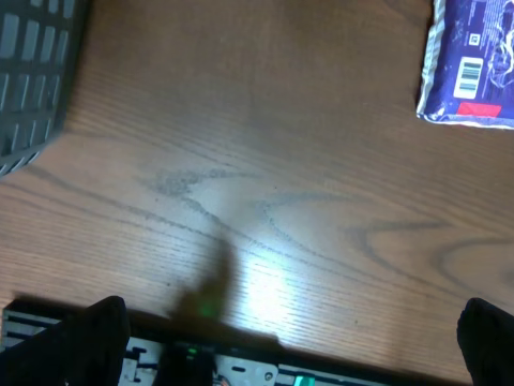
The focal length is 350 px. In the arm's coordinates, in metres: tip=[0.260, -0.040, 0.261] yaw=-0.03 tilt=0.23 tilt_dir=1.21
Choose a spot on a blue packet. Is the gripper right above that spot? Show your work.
Blue packet: pixel (504, 54)
Going straight down, the gripper lands at: (270, 164)
Error right in the picture ≈ 0.203 m
Error up in the picture ≈ 0.104 m
Picture right, in the arm's axes = (cos(yaw), sin(yaw)) = (cos(-0.03), sin(-0.03)) = (1.000, -0.030)
Picture up, in the arm's axes = (-sin(yaw), cos(yaw)) = (0.030, 1.000)
Move = error right * picture right + error up * picture up = 0.203 * (1.000, -0.030) + 0.104 * (0.030, 1.000) = (0.206, 0.098) m
Target = tip + move = (0.260, -0.040) + (0.206, 0.098) = (0.466, 0.058) m
Distance to move = sqrt(0.206^2 + 0.098^2) = 0.228 m
Lined up (within 0.02 m)? 0.228 >= 0.02, so no
